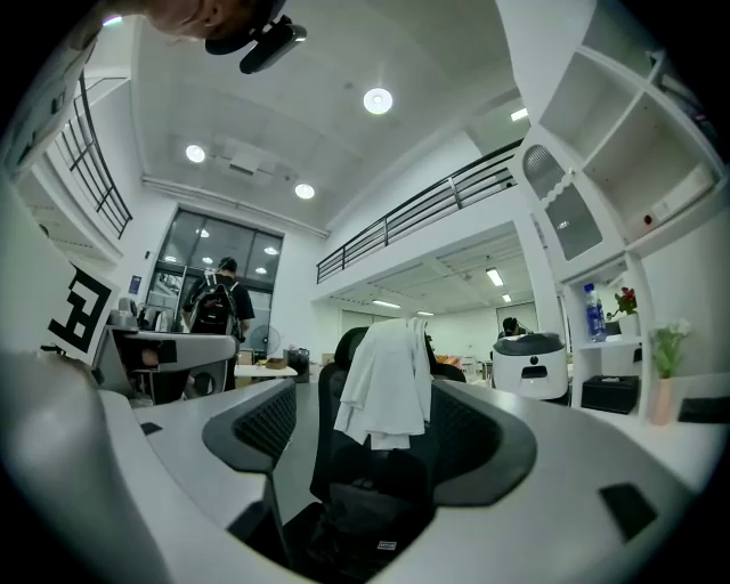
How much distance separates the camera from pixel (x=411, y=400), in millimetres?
About 425 mm from the camera.

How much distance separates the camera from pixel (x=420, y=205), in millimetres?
About 3099 mm from the camera.

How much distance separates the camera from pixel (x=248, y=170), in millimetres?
About 3092 mm from the camera.

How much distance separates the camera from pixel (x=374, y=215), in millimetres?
About 4175 mm from the camera.

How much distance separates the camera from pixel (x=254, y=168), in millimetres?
About 3186 mm from the camera.

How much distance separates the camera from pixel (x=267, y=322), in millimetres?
About 4526 mm from the camera.

